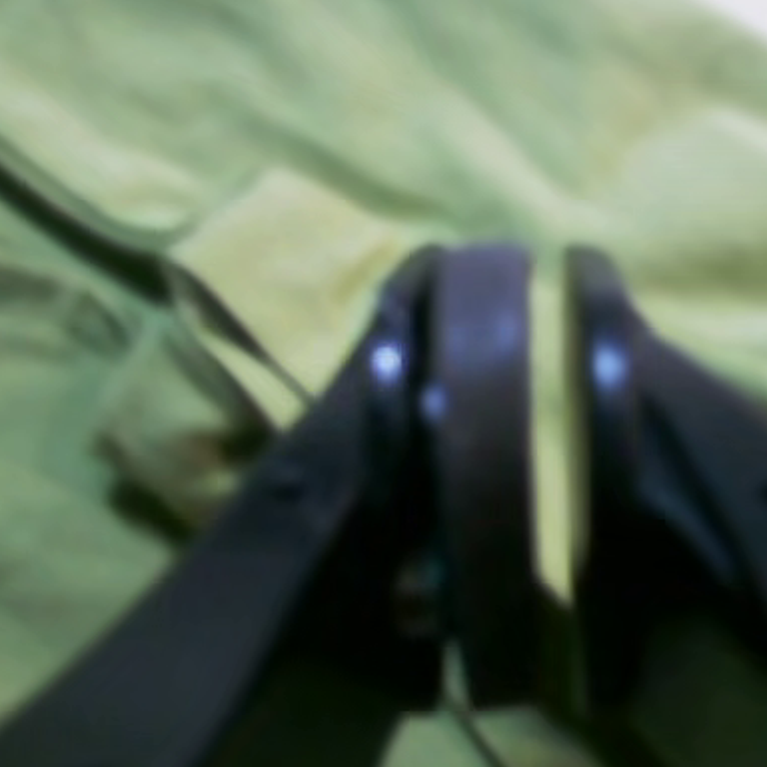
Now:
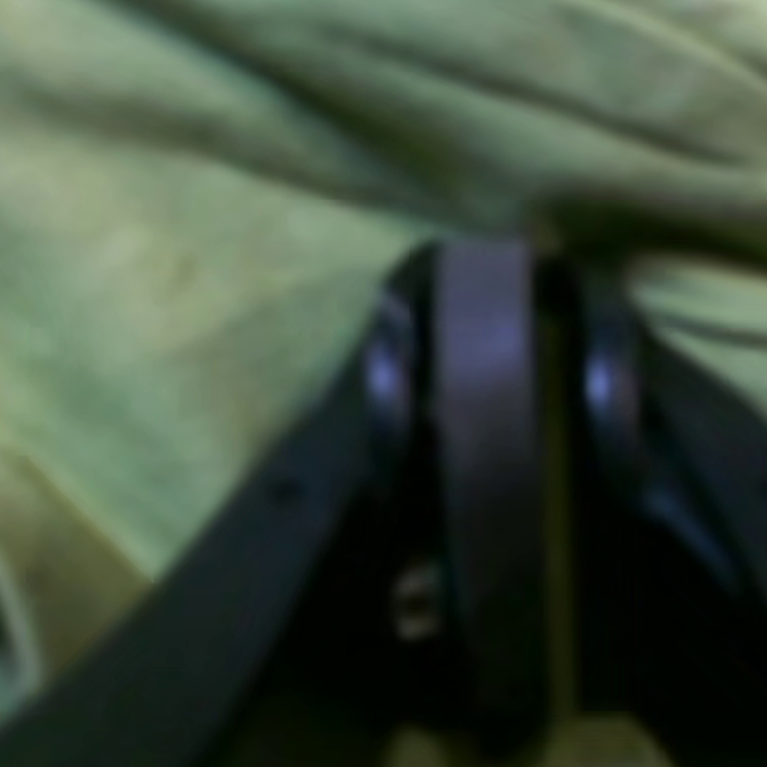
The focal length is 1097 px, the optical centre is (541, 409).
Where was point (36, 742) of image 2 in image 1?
on the gripper
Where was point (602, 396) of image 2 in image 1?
on the gripper
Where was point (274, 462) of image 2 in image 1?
on the gripper
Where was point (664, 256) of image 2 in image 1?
out of view
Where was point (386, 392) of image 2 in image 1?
on the gripper
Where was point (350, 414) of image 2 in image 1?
on the gripper
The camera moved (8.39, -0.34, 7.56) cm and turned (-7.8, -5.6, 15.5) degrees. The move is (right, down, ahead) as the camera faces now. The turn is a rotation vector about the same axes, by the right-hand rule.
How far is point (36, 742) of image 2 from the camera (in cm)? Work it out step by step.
Same point in image 1: it moves with the camera, so can't triangulate
Estimated depth ~ 6.1 cm
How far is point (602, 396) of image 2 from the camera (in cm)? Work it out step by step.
Same point in image 1: it moves with the camera, so can't triangulate
Estimated depth ~ 9.3 cm
